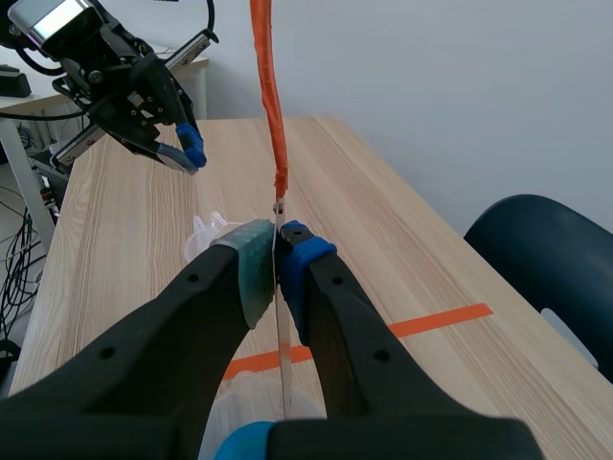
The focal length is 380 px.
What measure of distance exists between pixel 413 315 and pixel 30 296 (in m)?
1.29

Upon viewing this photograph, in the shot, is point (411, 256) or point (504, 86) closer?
point (411, 256)

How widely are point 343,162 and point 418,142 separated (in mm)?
402

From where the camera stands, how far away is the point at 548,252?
0.57 metres

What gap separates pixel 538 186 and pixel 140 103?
1.02 m

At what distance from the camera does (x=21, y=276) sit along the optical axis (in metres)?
1.20

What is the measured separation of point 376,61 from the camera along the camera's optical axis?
1035 millimetres

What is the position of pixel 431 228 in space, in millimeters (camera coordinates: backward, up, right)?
(-631, -1, 200)

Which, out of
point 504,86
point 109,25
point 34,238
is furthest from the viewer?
point 34,238

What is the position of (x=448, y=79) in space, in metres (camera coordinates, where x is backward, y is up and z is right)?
(-0.966, 0.387, 0.353)

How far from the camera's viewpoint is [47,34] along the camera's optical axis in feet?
0.76

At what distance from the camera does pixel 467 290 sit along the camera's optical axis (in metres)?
0.52

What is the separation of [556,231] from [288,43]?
919mm

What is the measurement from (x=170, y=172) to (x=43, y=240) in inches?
25.08

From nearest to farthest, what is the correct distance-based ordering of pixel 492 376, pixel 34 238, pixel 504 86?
pixel 492 376 < pixel 504 86 < pixel 34 238

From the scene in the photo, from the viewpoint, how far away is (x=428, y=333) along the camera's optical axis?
1.481ft

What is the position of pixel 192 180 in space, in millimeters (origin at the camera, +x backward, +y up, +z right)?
(-679, 86, -217)

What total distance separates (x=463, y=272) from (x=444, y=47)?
25.78 inches

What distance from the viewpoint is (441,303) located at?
494mm

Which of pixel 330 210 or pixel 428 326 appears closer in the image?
pixel 428 326

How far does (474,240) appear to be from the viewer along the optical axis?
0.67m

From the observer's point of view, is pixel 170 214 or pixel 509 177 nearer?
pixel 170 214

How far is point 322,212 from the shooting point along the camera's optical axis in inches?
25.13
